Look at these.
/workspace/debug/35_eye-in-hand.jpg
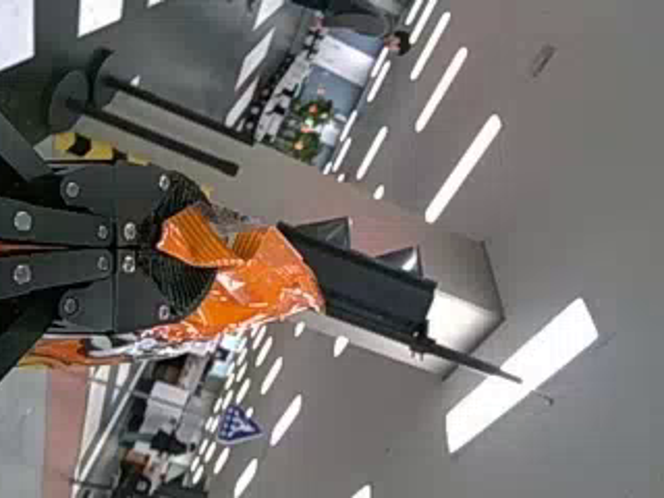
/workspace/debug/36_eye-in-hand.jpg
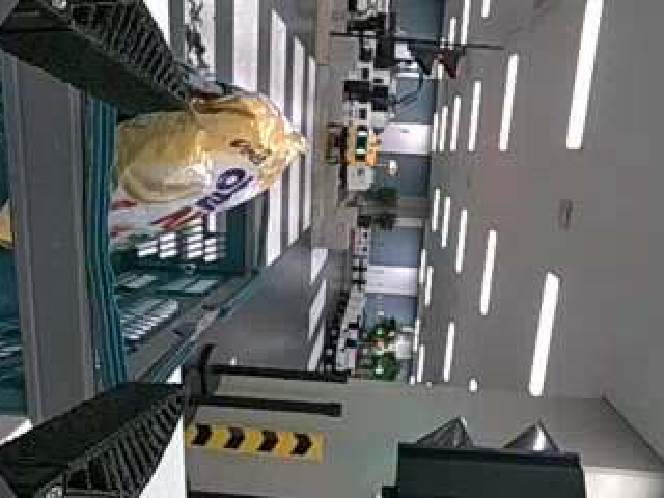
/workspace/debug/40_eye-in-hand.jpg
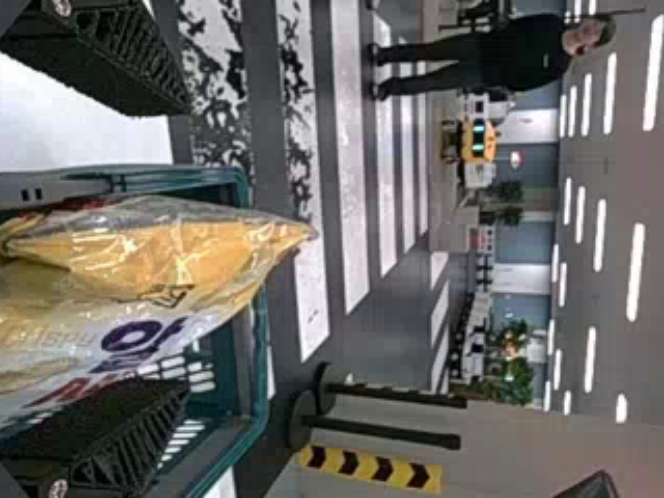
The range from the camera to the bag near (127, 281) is 17 centimeters.
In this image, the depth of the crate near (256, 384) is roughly 34 centimeters.
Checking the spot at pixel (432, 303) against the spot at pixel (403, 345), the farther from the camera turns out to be the spot at pixel (432, 303).
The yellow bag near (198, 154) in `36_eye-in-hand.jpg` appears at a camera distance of 33 centimeters.
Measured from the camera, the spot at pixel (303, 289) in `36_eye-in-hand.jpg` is 638 centimeters away.
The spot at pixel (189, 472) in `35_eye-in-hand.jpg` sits 1081 centimeters from the camera.
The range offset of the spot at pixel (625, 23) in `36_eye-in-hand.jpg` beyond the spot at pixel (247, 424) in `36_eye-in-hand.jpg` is 44 centimeters.
